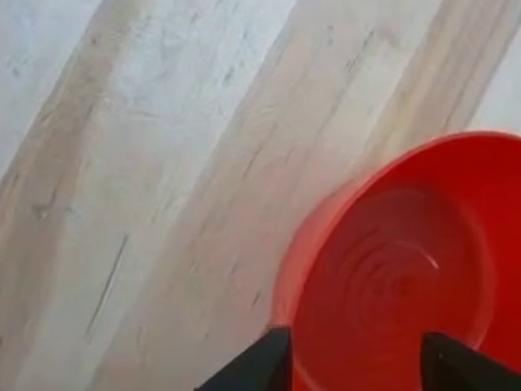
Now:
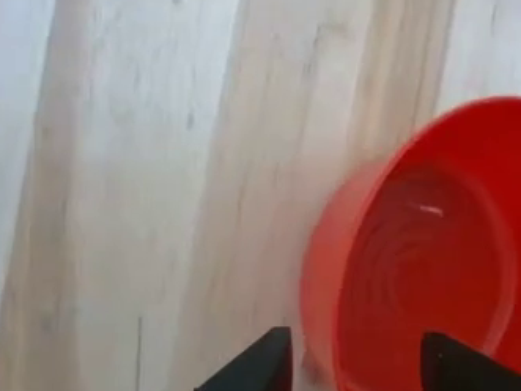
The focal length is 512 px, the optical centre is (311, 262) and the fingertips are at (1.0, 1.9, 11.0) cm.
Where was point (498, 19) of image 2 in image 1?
out of view
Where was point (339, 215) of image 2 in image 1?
[331, 205]
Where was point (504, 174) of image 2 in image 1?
[502, 216]
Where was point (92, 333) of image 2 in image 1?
[76, 235]
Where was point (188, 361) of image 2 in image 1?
[156, 294]
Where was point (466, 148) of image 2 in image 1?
[468, 175]
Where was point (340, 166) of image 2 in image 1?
[354, 164]
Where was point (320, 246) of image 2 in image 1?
[307, 229]
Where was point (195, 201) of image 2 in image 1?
[210, 148]
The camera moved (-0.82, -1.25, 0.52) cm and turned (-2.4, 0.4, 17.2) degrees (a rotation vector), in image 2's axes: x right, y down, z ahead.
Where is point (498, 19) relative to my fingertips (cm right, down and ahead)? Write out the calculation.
In image 1: out of view, so can't triangulate
Depth by eye ≈ 19.9 cm
Right of the camera = (x - centre x) × depth / focal length = (498 - 311) × 19.9 / 512 = 7.3 cm
Down from the camera = (y - centre y) × depth / focal length = (19 - 262) × 19.9 / 512 = -9.4 cm
From the fingertips = (right, down, depth) - fingertips = (7.3, -9.4, 19.9) - (1.0, 1.9, 11.0) = (6.3, -11.3, 8.9) cm
Between the fingers? no
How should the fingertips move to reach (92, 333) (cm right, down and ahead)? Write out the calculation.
In image 1: (76, 235)
Lens distortion: small
With the camera's turn undone = (76, 235) rotated by (2.4, -0.4, -17.2) degrees = (71, 285)
Parallax in y = 285 - 333 = -48 px
Pixels from centre = 285 - 262 = 23 px
Depth = (focal length × move down - pixels from centre × move ahead) / parallax = (512 × (-1.25) - 23 × 0.52) / (-48) = (-640 - 11.96) / (-48) = -651.96 / (-48) = 13.6 cm
Right of the camera = (x - centre x) × depth / focal length = (92 - 311) × 13.6 / 512 = -5.8 cm
Down from the camera = (y - centre y) × depth / focal length = (333 - 262) × 13.6 / 512 = 1.9 cm
From the fingertips = (right, down, depth) - fingertips = (-5.8, 1.9, 13.6) - (1.0, 1.9, 11.0) = (-6.8, 0.0, 2.6) cm
Between the fingers? no
